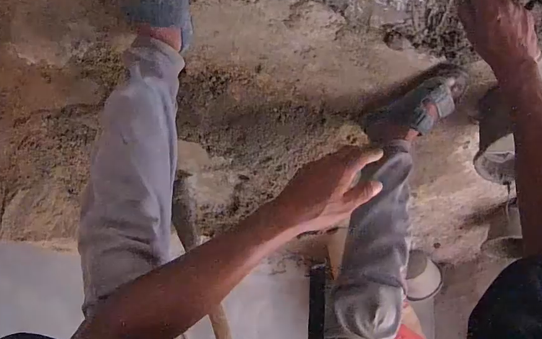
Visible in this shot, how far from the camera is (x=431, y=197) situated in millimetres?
1281

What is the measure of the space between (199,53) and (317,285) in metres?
0.473

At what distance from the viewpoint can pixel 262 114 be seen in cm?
80.9

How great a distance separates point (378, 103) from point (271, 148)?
0.846 feet

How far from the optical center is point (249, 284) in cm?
147.9

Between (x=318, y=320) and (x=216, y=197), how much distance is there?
0.707m

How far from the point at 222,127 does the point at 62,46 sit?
0.387 m

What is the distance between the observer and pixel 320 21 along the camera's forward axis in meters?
0.630

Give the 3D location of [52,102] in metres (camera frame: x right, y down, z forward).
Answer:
(-0.542, -0.155, 0.827)

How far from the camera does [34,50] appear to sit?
2.228 ft

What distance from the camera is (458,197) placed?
50.44 inches

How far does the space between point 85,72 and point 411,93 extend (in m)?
0.692

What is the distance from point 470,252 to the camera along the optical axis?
1.746m

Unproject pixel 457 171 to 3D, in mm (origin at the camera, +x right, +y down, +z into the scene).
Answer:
(590, 22, 1102)

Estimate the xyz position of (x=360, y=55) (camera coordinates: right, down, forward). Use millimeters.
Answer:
(176, -214, 696)

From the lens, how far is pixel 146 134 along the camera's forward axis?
19.20 inches

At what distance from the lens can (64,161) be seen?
92.8 centimetres
